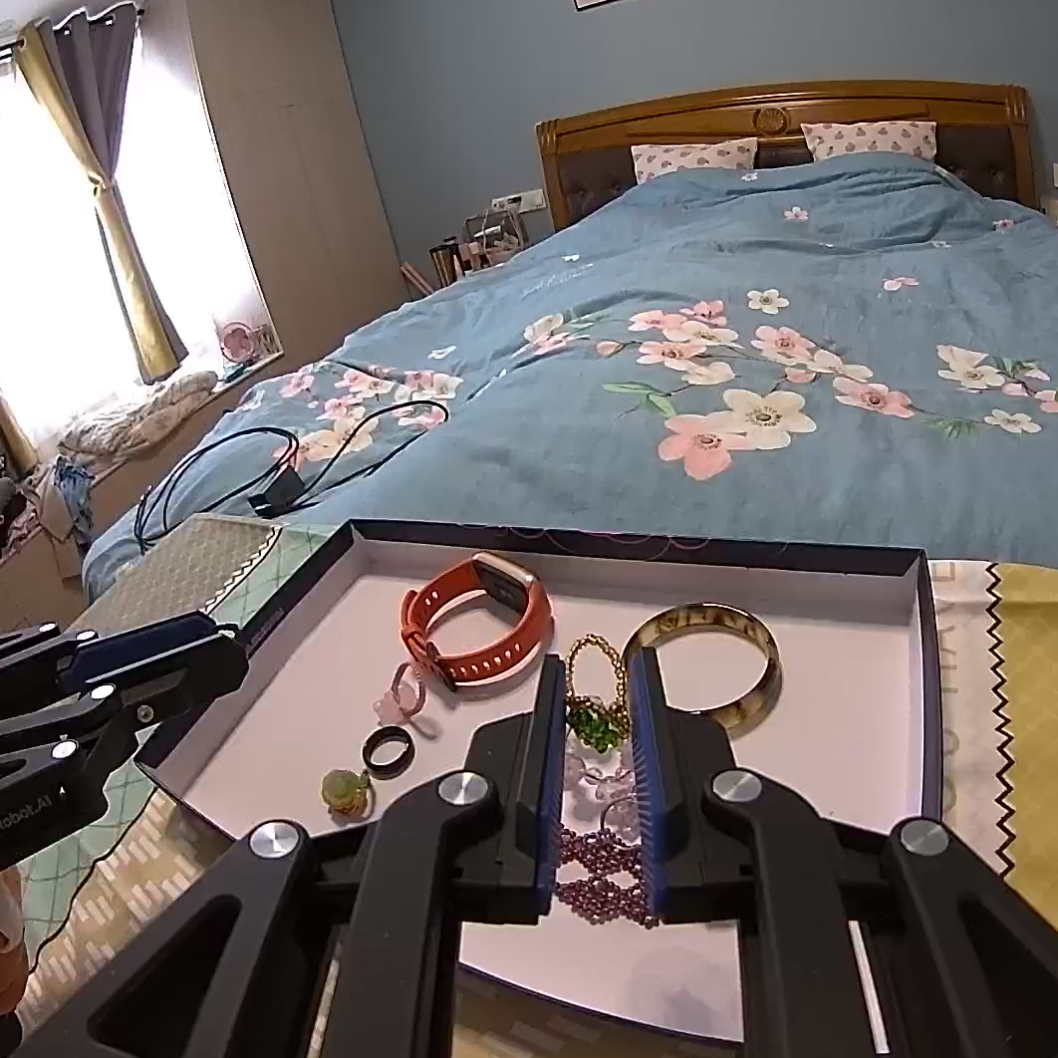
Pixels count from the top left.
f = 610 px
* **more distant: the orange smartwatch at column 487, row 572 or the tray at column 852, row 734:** the orange smartwatch
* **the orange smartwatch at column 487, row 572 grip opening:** 6.4 centimetres
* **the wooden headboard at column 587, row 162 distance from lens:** 201.2 centimetres
